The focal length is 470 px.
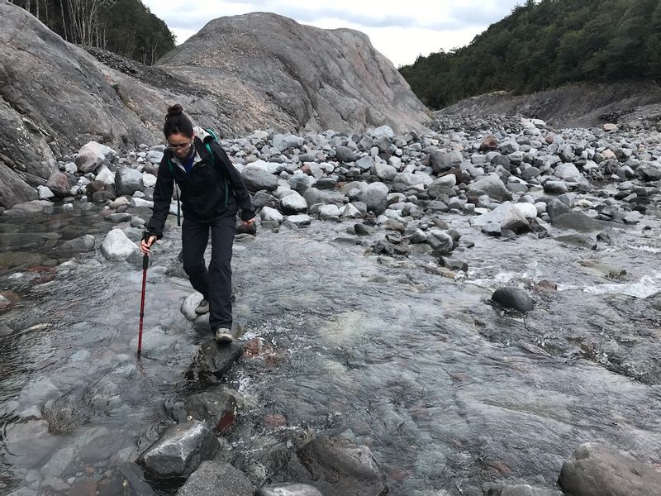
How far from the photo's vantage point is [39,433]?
373cm

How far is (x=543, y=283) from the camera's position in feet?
24.2

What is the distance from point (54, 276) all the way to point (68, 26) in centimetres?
4171

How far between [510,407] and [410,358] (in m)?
1.18

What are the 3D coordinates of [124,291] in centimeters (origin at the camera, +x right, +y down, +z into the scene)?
(-295, 62, 666)

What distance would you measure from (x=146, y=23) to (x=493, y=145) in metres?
47.4

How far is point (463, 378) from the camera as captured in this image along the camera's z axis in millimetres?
4766

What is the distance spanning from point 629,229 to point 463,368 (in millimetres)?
8335

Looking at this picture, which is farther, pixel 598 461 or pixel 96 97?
pixel 96 97

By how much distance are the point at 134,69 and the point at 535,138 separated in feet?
68.1

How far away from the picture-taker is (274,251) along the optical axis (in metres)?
8.84

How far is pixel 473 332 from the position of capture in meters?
5.75

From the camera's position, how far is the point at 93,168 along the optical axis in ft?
43.0

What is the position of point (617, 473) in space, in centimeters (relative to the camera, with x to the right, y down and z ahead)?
(190, 149, 309)

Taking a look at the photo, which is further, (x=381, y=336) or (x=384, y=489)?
(x=381, y=336)

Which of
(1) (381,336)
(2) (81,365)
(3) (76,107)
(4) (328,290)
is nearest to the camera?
(2) (81,365)

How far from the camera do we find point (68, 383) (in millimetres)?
4441

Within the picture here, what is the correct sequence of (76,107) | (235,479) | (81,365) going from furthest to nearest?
(76,107) > (81,365) > (235,479)

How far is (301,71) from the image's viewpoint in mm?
30016

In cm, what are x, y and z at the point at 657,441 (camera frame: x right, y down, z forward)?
(266, 157, 379)

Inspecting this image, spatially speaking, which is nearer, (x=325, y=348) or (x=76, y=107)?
(x=325, y=348)

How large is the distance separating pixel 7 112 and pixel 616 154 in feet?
75.3

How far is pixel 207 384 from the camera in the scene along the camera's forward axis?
4527 mm
